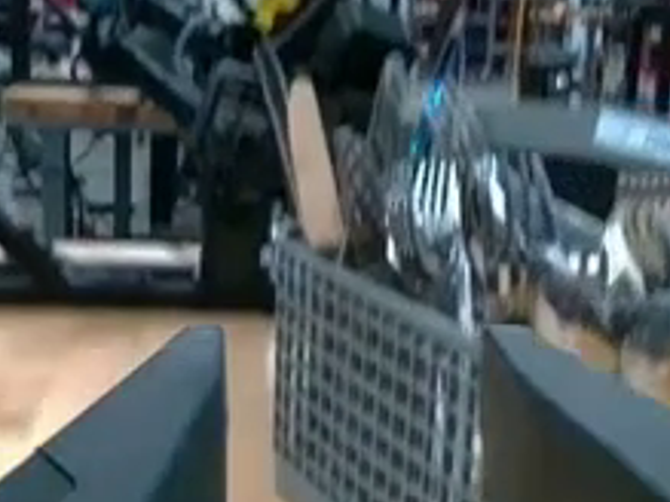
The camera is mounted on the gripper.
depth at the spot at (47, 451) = 7.4 centimetres
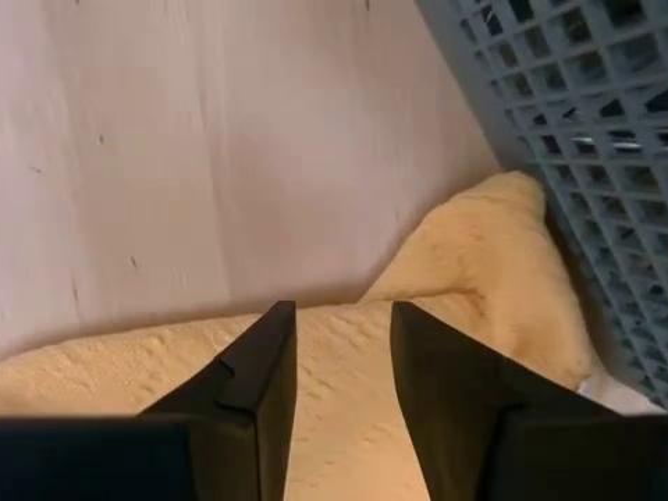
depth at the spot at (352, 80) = 17.5 centimetres
